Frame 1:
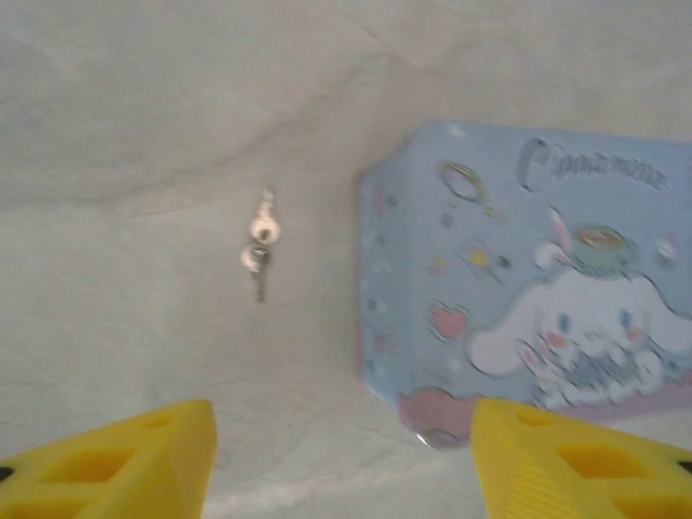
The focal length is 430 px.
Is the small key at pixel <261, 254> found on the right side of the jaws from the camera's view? no
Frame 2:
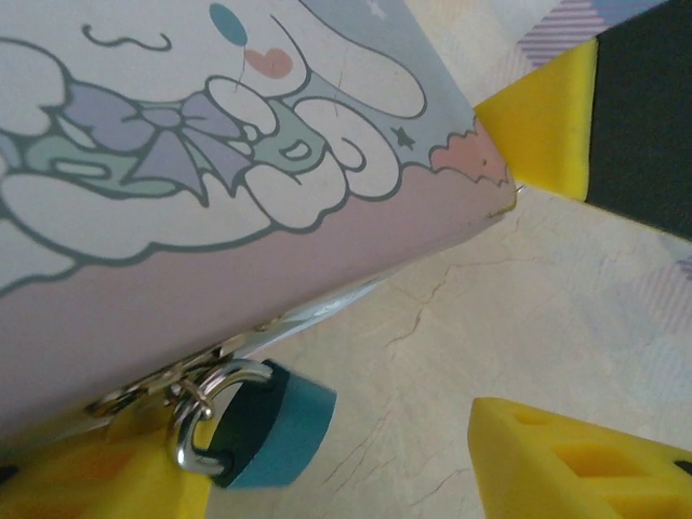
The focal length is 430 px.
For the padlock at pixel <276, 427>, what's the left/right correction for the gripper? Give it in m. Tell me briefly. 0.013 m left or so.
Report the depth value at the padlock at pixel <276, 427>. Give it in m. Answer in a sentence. Its depth is about 0.081 m.
